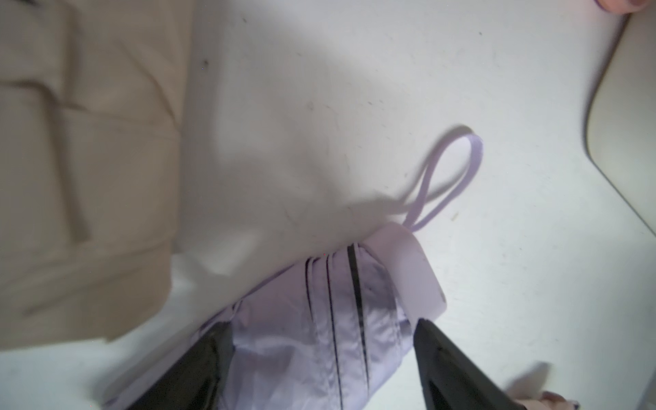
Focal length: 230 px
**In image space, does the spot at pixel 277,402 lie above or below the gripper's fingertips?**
Below.

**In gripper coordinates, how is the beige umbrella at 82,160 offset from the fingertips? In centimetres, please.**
5.0 cm to the left / 7.4 cm up / 1.6 cm back.

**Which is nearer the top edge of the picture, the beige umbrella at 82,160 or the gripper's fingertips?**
The beige umbrella at 82,160.

